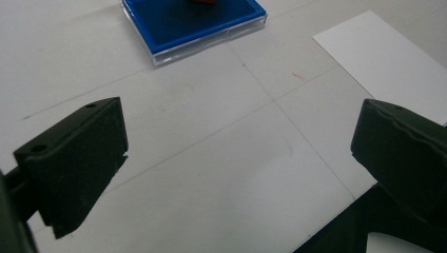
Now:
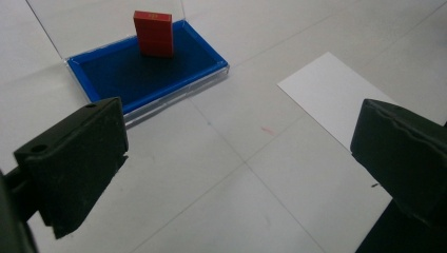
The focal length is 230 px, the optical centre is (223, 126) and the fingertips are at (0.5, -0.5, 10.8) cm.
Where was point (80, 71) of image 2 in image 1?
[133, 10]
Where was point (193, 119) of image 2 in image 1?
[229, 60]
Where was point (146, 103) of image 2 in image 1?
[187, 41]
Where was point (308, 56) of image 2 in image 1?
[348, 13]
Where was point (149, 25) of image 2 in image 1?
out of view
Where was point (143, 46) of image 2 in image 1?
out of view
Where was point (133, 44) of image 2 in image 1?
out of view
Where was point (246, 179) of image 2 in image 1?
[274, 115]
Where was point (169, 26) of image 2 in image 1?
out of view
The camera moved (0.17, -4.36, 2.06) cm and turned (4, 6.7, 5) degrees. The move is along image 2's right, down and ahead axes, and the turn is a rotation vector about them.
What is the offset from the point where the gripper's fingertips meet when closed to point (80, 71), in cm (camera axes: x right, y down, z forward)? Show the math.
In image 1: (133, 10)
Lens distortion: small
Corrected for the turn = (133, 10) rotated by (-4, -6.7, -5) degrees = (94, 33)
Parallax in y = 33 − 71 = -38 px
Pixels from centre = 33 − 126 = -93 px
Depth = (focal length × move down − pixels from centre × move ahead) ÷ parallax = (230 × (-4.36) − (-93) × 2.06) ÷ (-38) = (-1002.8 − (-191.58)) ÷ (-38) = -811.22 ÷ (-38) = 21.3 cm
Right of the camera ≈ -13.4 cm
Down from the camera ≈ -5.2 cm
Offset = (right, down, depth) − fingertips = (-13.4, -5.2, 21.3) − (0.5, -0.5, 10.8) = (-13.9, -4.7, 10.5) cm
Would the fingertips close on that exact spot? no
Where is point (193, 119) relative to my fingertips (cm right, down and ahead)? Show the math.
In image 1: (229, 60)
Lens distortion: small
Corrected for the turn = (229, 60) rotated by (-4, -6.7, -5) degrees = (197, 78)
Parallax in y = 78 − 119 = -41 px
Pixels from centre = 78 − 126 = -48 px
Depth = (focal length × move down − pixels from centre × move ahead) ÷ parallax = (230 × (-4.36) − (-48) × 2.06) ÷ (-41) = (-1002.8 − (-98.88)) ÷ (-41) = -903.92 ÷ (-41) = 22.0 cm
Right of the camera = (x − centre x) × depth ÷ focal length = (193 − 223) × 22.0 ÷ 230 = -2.9 cm
Down from the camera = (y − centre y) × depth ÷ focal length = (119 − 126) × 22.0 ÷ 230 = -0.7 cm
Offset = (right, down, depth) − fingertips = (-2.9, -0.7, 22.0) − (0.5, -0.5, 10.8) = (-3.4, -0.2, 11.2) cm
Would the fingertips close on that exact spot? no
